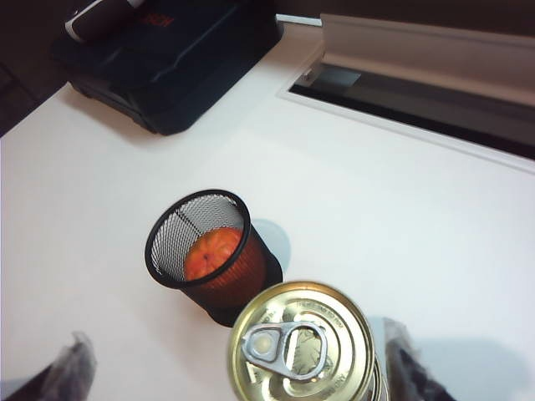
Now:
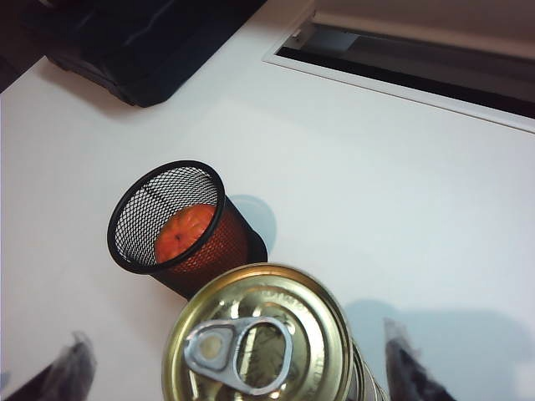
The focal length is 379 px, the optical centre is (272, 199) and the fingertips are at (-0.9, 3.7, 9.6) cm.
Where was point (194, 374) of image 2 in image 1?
[250, 365]
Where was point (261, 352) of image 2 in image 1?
[302, 348]
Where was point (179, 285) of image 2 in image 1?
[205, 299]
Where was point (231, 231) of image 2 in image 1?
[253, 253]
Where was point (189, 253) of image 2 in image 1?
[219, 272]
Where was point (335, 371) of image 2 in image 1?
[360, 363]
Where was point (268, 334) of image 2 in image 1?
[308, 335]
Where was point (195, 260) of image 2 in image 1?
[222, 277]
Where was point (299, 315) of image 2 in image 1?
[331, 321]
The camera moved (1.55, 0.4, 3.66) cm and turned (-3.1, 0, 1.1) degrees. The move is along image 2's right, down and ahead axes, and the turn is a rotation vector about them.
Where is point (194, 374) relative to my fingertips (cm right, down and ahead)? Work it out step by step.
Same point in image 1: (250, 365)
Lens distortion: small
With the camera's turn undone = (250, 365) rotated by (3.1, 0, -1.1) degrees = (253, 341)
Parallax in x = 253 - 194 = 59 px
Pixels from centre = 253 - 272 = -19 px
Depth = (focal length * move right - pixels from centre * move ahead) / parallax = (379 * 1.55 - (-19) * 3.66) / 59 = (587.45 - (-69.54)) / 59 = 656.99 / 59 = 11.1 cm
Right of the camera = (x - centre x) * depth / focal length = (194 - 272) * 11.1 / 379 = -2.3 cm
Down from the camera = (y - centre y) * depth / focal length = (374 - 199) * 11.1 / 379 = 5.1 cm
From the fingertips = (right, down, depth) - fingertips = (-2.3, 5.1, 11.1) - (-0.9, 3.7, 9.6) = (-1.4, 1.4, 1.5) cm
Would the fingertips close on that exact spot? no
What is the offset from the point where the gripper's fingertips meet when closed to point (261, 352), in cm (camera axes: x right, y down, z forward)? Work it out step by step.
Same point in image 1: (302, 348)
Lens distortion: small
With the camera's turn undone = (302, 348) rotated by (3.1, 0, -1.1) degrees = (304, 324)
Parallax in x = 304 - 261 = 43 px
Pixels from centre = 304 - 272 = 32 px
Depth = (focal length * move right - pixels from centre * move ahead) / parallax = (379 * 1.55 - 32 * 3.66) / 43 = (587.45 - 117.12) / 43 = 470.33 / 43 = 10.9 cm
Right of the camera = (x - centre x) * depth / focal length = (261 - 272) * 10.9 / 379 = -0.3 cm
Down from the camera = (y - centre y) * depth / focal length = (352 - 199) * 10.9 / 379 = 4.4 cm
From the fingertips = (right, down, depth) - fingertips = (-0.3, 4.4, 10.9) - (-0.9, 3.7, 9.6) = (0.6, 0.7, 1.3) cm
Would the fingertips close on that exact spot? maybe
